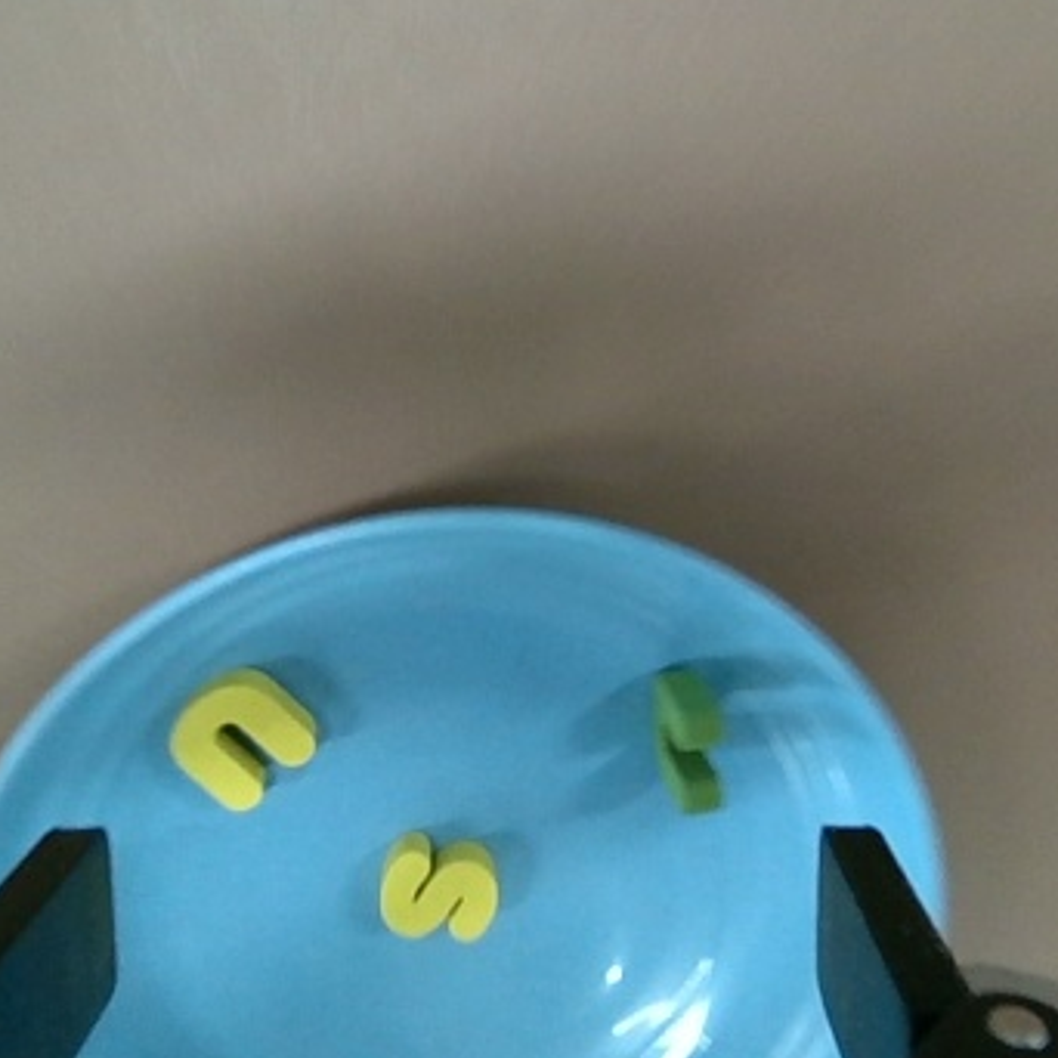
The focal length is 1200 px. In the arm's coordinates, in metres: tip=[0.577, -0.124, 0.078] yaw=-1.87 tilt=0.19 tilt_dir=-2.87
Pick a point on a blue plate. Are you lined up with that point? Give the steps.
Blue plate: at (468, 651)
Spot straight below the gripper: (453, 621)
Offset right in the image ~ 0.003 m
Offset up in the image ~ -0.007 m
Image right, in the arm's axes = (cos(yaw), sin(yaw)) = (cos(-1.87), sin(-1.87)) = (-0.295, -0.956)
Image up, in the arm's axes = (-sin(yaw), cos(yaw)) = (0.956, -0.295)
Move = offset right * image right + offset up * image up = 0.003 * (-0.295, -0.956) + (-0.007) * (0.956, -0.295) = (-0.008, -0.001) m
New position = tip + move = (0.577, -0.124) + (-0.008, -0.001) = (0.569, -0.125) m
Length of the move = sqrt((-0.008)**2 + (-0.001)**2) = 0.008 m
Lined up (within 0.02 m)? 0.008 < 0.02, so yes
